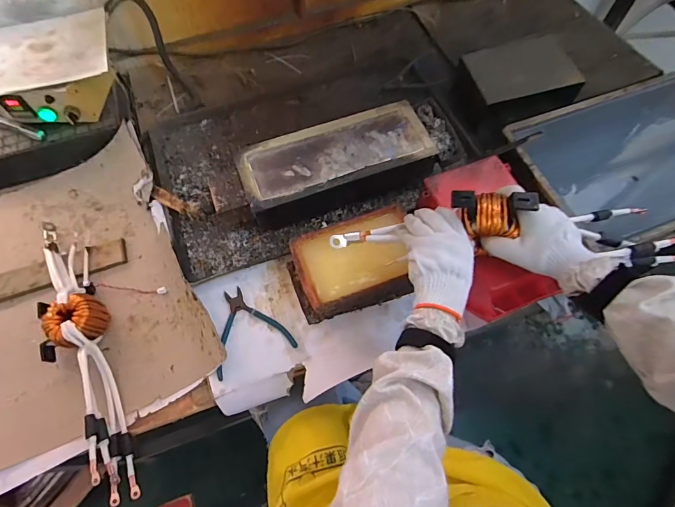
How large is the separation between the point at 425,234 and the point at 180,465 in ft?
4.066

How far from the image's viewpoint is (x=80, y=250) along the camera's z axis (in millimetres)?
694

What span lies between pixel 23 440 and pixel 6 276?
290 millimetres

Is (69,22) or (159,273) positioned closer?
(159,273)

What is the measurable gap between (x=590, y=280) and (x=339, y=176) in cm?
39.5

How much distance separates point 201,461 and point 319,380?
0.955 metres

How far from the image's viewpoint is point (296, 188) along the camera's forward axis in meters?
0.643

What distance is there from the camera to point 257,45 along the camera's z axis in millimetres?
991

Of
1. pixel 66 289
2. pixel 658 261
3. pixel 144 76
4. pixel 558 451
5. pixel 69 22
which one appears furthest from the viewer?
pixel 558 451

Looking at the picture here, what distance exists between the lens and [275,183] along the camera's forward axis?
65.2 centimetres

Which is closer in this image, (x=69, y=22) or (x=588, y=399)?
(x=69, y=22)

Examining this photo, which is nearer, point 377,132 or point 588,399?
point 377,132

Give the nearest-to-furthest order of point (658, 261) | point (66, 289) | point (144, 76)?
point (658, 261) → point (66, 289) → point (144, 76)

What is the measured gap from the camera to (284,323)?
2.040 ft

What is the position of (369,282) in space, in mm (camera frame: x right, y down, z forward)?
(50, 44, 583)

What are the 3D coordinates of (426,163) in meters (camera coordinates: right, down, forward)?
(0.163, -0.163, 0.697)

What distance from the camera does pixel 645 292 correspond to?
0.391 metres

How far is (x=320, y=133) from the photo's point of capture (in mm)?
698

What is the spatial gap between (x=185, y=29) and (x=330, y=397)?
2.959 ft

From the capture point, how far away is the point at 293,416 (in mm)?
609

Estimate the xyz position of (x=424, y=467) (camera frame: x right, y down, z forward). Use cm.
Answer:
(7.2, 17.8, 31.4)

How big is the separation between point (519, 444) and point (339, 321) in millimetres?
1098

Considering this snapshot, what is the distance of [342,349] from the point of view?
60.8 centimetres
